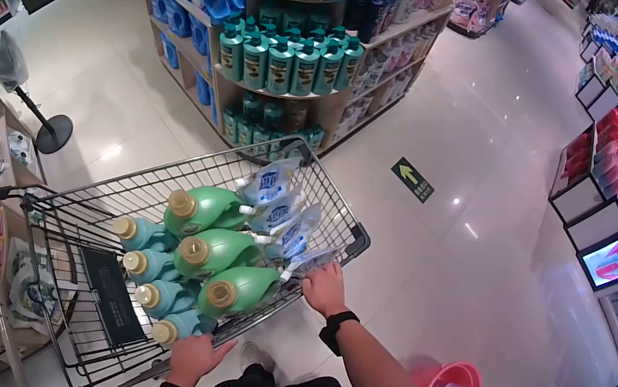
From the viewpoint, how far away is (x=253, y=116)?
4.539ft

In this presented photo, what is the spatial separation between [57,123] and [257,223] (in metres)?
1.641

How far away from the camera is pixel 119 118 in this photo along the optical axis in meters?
1.634

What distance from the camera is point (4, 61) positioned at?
2.578 feet

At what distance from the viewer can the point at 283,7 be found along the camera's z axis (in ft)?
3.079

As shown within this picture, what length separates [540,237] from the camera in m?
1.863

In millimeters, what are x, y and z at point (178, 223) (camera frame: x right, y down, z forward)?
(-317, 78, 707)

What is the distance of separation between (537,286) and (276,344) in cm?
180.2

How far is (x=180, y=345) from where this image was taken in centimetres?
49.0

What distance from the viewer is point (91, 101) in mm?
1705

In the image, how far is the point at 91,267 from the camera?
24.27 inches

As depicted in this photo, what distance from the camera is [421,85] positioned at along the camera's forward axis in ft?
7.006

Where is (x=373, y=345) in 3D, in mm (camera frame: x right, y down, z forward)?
(110, 246, 452)

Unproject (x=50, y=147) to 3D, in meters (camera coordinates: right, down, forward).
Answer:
(-1.594, -0.258, 1.405)

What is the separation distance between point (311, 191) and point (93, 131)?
5.170 ft
